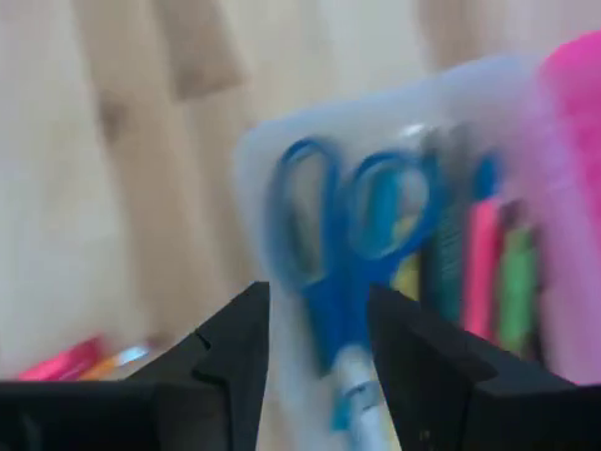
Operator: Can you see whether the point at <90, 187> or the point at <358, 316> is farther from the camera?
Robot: The point at <90, 187>
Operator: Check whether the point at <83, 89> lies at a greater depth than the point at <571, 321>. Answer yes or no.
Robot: Yes
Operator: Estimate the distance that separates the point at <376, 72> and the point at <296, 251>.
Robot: 10.1 cm
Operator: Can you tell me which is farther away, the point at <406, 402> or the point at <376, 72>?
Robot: The point at <376, 72>
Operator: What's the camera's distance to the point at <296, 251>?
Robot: 19.3 cm
